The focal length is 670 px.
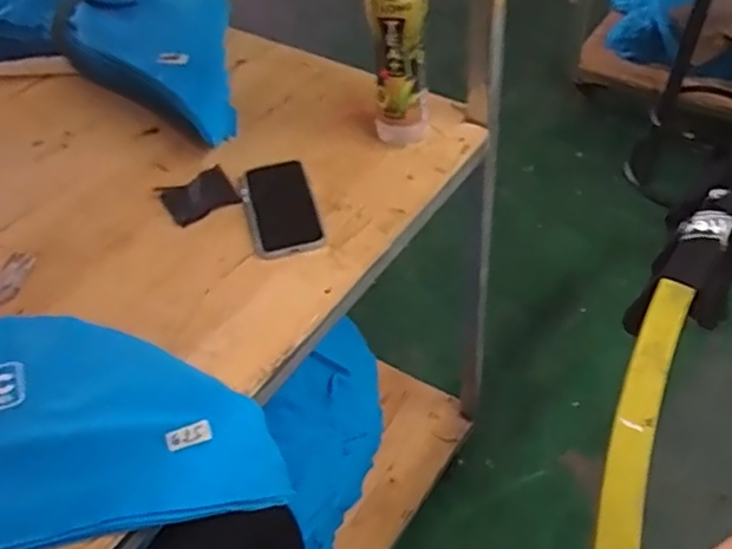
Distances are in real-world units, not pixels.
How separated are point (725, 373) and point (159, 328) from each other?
1264mm

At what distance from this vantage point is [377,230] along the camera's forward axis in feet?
2.43

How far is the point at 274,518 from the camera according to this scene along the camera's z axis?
2.088 feet

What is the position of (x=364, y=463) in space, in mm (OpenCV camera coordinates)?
(0, 304, 1049)

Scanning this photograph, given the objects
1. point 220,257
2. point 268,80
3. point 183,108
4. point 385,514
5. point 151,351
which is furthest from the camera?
point 385,514

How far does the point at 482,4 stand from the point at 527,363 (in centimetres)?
102.5

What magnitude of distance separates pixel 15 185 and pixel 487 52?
0.56m

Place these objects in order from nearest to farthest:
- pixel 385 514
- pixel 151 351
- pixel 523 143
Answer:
pixel 151 351 → pixel 385 514 → pixel 523 143

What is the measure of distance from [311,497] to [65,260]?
461 mm

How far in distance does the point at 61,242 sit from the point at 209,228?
0.516ft

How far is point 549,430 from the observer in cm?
142.7

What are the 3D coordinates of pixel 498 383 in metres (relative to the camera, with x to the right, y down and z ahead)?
(0.338, 0.275, 1.635)

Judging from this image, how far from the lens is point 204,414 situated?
56.1cm

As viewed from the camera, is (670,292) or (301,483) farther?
(301,483)

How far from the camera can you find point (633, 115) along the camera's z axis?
2071mm

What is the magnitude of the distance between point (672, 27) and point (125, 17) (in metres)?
1.82

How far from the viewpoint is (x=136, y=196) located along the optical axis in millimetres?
823

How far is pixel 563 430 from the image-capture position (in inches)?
56.50

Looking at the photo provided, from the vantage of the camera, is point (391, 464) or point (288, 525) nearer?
point (288, 525)

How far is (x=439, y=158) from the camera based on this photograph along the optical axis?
816 millimetres

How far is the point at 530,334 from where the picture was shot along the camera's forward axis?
167.6 centimetres

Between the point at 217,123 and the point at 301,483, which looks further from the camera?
the point at 301,483

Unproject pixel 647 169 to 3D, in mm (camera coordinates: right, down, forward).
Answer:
(867, -316, 2021)
